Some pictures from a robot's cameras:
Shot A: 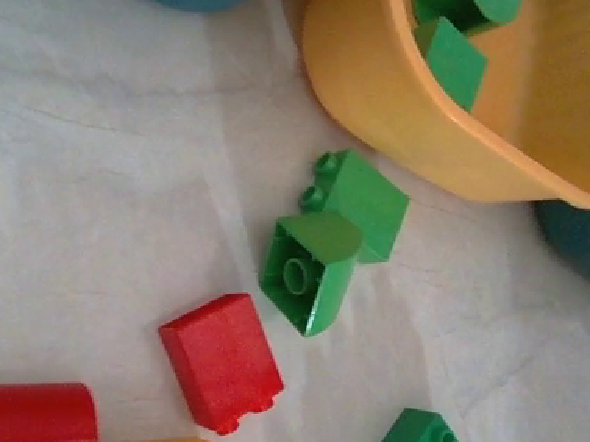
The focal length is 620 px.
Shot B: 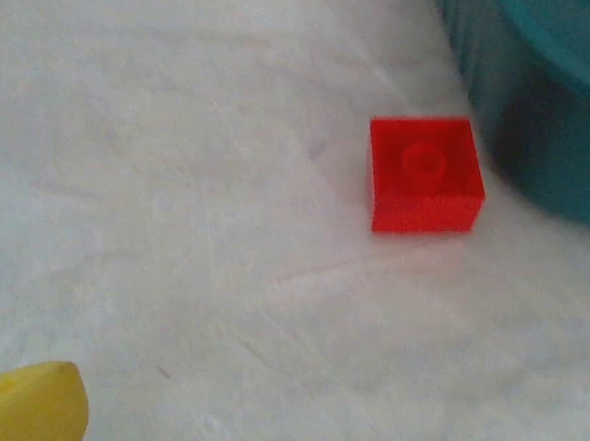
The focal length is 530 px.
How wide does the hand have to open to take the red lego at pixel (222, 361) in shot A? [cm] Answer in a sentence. The span of the red lego at pixel (222, 361) in shot A from edge to edge is 3 cm.
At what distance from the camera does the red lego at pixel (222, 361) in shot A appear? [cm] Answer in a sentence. The distance from the camera to the red lego at pixel (222, 361) in shot A comes out to 21 cm.
